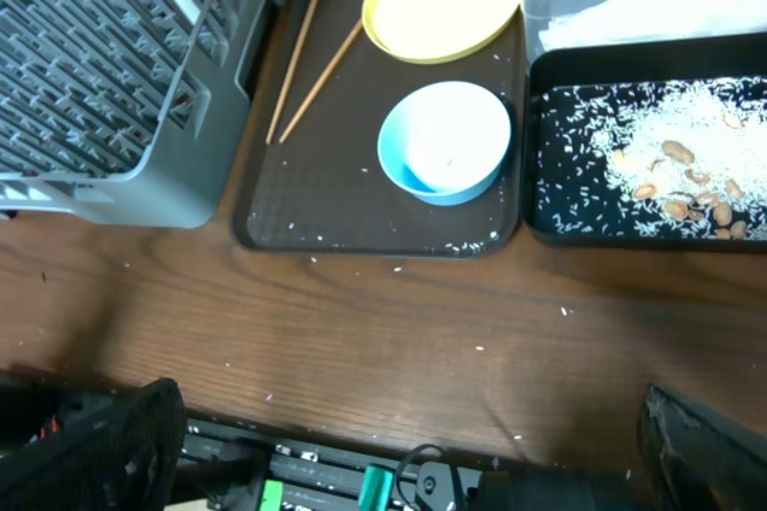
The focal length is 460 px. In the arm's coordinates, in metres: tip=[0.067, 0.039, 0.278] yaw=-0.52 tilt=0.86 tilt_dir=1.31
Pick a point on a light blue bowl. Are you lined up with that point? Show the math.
Light blue bowl: pixel (445, 129)
Going straight down, the gripper lands at: (515, 439)
Error right in the picture ≈ -0.042 m
Error up in the picture ≈ 0.280 m
Picture right, in the arm's axes = (cos(yaw), sin(yaw)) = (cos(-0.52), sin(-0.52)) = (0.868, -0.497)
Picture up, in the arm's axes = (-sin(yaw), cos(yaw)) = (0.497, 0.868)
Move = error right × picture right + error up × picture up = -0.042 × (0.868, -0.497) + 0.280 × (0.497, 0.868) = (0.103, 0.264) m
Target = tip + move = (0.067, 0.039) + (0.103, 0.264) = (0.170, 0.303) m
Length of the move = √(0.103² + 0.264²) = 0.283 m
Lined up (within 0.02 m)? 0.283 ≥ 0.02, so no
